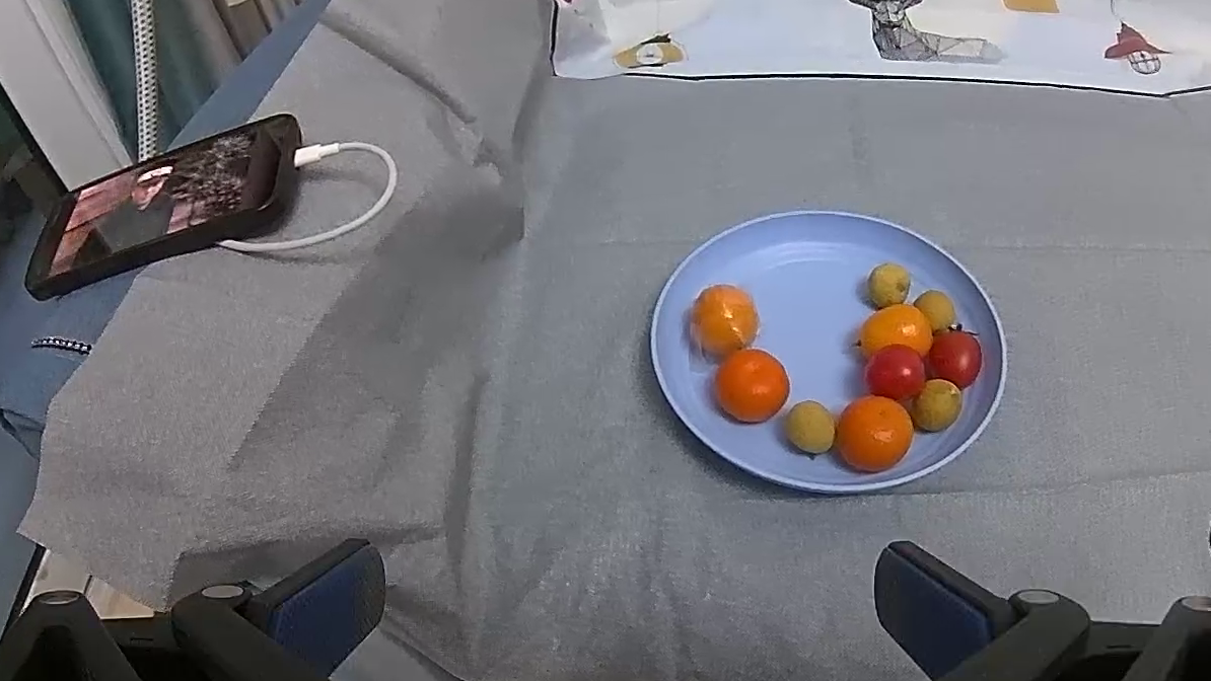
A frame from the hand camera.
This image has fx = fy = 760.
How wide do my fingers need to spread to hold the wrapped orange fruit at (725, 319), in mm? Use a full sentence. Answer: Measured across, the wrapped orange fruit at (725, 319) comes to 38 mm.
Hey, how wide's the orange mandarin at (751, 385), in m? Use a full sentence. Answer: Width-wise, the orange mandarin at (751, 385) comes in at 0.039 m.
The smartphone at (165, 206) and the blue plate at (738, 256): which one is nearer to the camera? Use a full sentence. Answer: In the comparison between the smartphone at (165, 206) and the blue plate at (738, 256), the closer to the camera is the smartphone.
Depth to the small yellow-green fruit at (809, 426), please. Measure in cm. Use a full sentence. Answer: In camera coordinates, the small yellow-green fruit at (809, 426) has a depth of 36.8 cm.
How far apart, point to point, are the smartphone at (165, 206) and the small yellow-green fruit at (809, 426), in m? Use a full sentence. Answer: The distance separating the smartphone at (165, 206) and the small yellow-green fruit at (809, 426) is roughly 0.336 m.
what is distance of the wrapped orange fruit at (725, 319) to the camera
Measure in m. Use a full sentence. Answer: The wrapped orange fruit at (725, 319) has a depth from the camera of 0.402 m.
